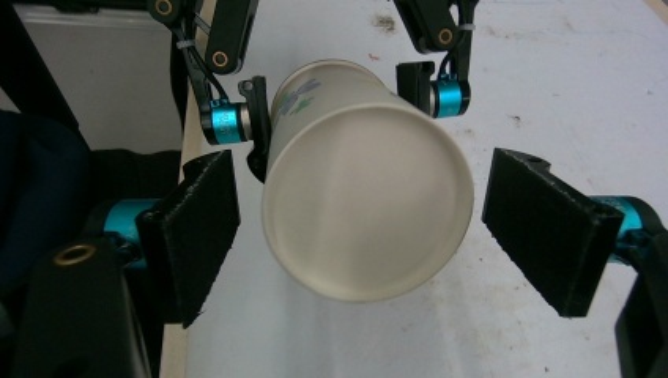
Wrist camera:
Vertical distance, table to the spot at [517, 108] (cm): 0.0
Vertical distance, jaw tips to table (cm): 10.8
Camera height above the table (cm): 20.7
